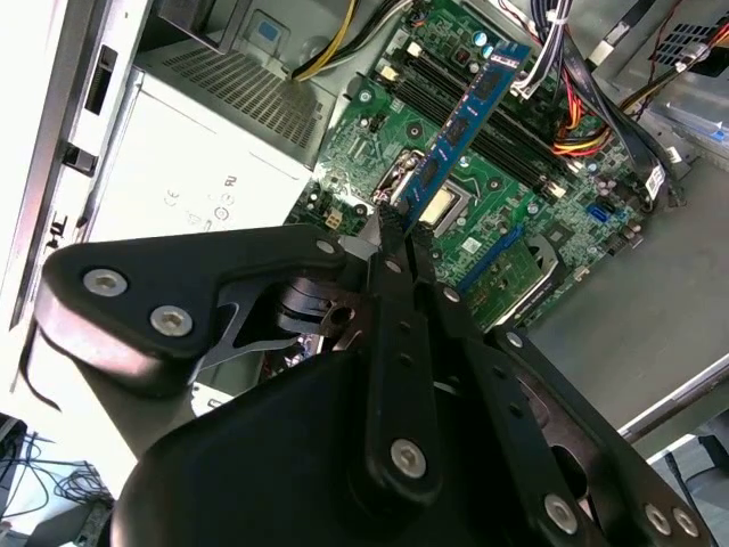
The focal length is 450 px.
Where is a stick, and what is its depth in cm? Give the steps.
Position in the image: (472, 103)
Edges: (407, 205), (516, 44)
Size in the image = √((516 - 407)² + (205 - 44)²) = 194 px
Real size ≈ 6.2 cm
Distance from the camera = focal length × real size / size in the image = 450 × 6.2 / 194 = 14.4 cm
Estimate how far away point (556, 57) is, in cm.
24.6
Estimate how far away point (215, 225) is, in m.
0.212
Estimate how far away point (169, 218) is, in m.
0.210
